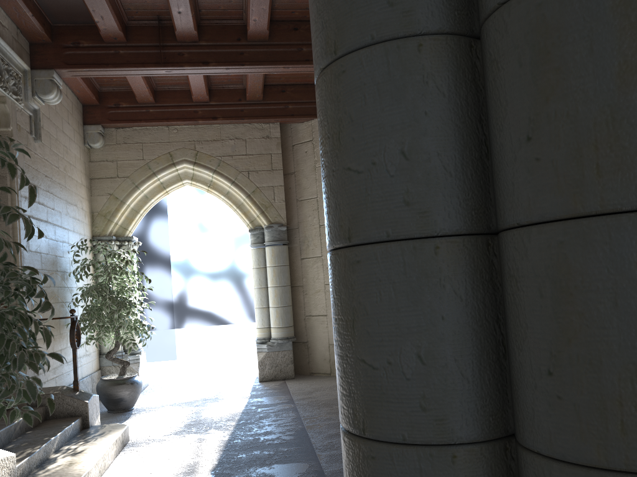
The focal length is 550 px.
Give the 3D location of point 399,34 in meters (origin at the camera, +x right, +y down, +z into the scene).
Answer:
(0.09, -0.26, 0.63)

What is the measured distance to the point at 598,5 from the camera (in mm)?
500

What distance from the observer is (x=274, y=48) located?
473 cm

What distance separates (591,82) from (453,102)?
16 cm

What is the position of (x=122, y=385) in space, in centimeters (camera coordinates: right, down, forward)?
(-177, 109, 497)

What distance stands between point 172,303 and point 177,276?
0.40 metres

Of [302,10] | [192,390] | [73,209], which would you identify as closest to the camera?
[302,10]

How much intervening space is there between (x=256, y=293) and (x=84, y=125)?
8.54ft

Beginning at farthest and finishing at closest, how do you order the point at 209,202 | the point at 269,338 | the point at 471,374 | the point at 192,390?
the point at 209,202, the point at 269,338, the point at 192,390, the point at 471,374

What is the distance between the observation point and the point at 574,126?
1.68 ft

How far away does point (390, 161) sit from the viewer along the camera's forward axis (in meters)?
0.63

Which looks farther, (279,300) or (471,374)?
(279,300)

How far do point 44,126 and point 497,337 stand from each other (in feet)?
16.3

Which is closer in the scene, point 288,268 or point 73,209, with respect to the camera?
point 73,209

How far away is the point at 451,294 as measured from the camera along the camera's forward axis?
2.02ft

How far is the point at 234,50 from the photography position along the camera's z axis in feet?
15.4

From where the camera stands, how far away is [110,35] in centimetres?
442

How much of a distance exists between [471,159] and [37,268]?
438 centimetres

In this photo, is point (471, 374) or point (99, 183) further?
point (99, 183)

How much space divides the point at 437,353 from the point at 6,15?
4619 millimetres

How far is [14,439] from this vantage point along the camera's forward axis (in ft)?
11.2

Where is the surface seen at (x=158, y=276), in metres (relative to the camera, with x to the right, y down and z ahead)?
(-2.30, 0.17, 7.90)

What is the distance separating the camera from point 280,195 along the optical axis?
6.31 metres
